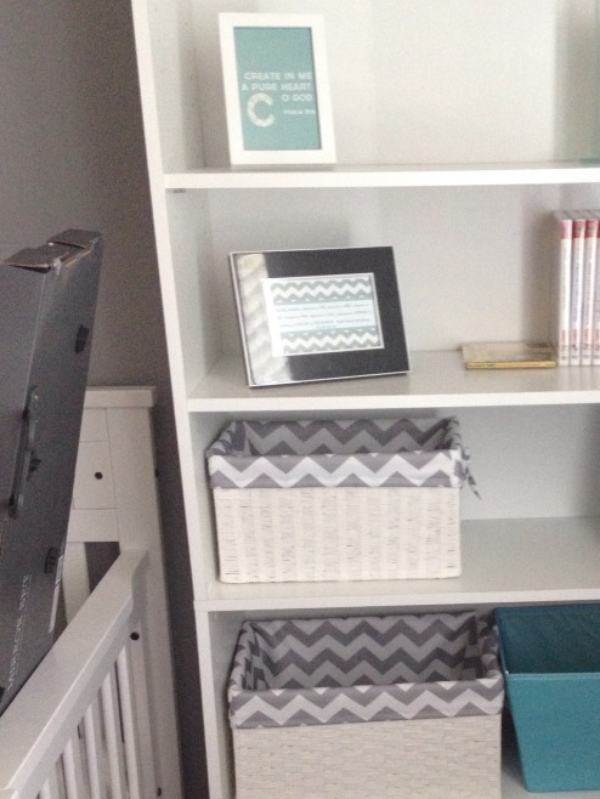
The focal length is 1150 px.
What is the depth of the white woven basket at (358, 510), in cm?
156.4
